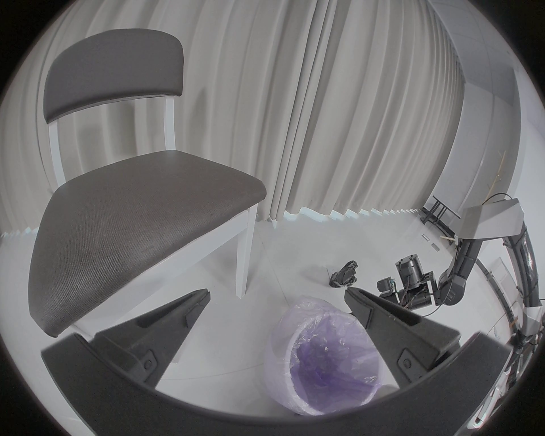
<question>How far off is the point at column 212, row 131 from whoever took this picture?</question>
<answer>about 52.6 cm</answer>
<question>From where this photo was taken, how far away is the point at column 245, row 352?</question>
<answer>about 35.7 cm</answer>
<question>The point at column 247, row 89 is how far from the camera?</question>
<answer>about 50.1 cm</answer>
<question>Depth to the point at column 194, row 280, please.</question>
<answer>about 51.9 cm</answer>
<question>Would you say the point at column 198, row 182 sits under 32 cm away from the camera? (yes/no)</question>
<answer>yes</answer>
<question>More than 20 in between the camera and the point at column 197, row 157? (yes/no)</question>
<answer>no</answer>
